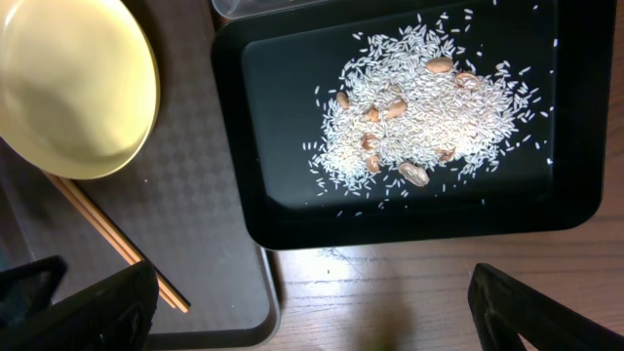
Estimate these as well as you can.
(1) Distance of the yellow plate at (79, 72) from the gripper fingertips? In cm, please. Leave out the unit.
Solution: 32.4
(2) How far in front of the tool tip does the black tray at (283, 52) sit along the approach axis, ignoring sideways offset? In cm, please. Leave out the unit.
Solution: 21.4
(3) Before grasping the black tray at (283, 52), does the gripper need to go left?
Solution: Yes.
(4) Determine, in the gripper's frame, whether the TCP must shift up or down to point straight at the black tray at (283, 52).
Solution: up
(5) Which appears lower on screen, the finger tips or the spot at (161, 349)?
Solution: The spot at (161, 349).
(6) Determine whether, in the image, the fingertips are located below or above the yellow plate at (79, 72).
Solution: Below.
